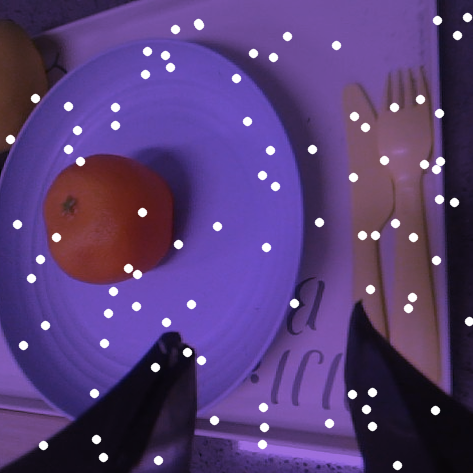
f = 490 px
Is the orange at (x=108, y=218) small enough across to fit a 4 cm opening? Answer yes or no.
No.
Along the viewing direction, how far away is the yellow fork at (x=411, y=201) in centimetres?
Around 24.1 cm.
